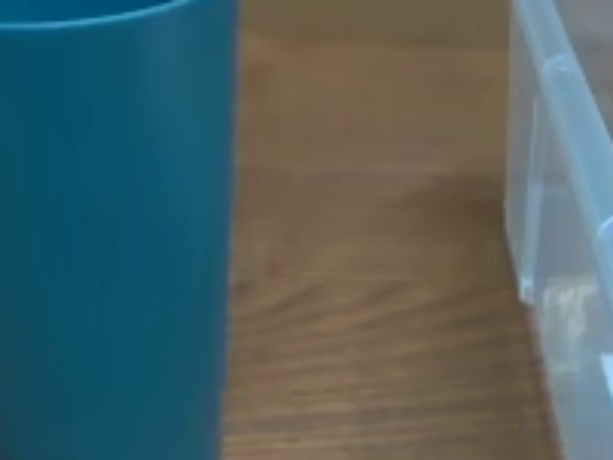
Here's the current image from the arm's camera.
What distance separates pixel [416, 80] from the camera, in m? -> I'd say 0.566 m.
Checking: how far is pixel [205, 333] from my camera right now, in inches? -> Depth: 11.2 in.
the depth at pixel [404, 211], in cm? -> 45.3 cm, roughly.
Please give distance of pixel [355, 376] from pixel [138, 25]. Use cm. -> That's roughly 18.6 cm.
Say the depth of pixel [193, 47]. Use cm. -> 22.4 cm, roughly.
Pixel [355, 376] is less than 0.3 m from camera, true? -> No
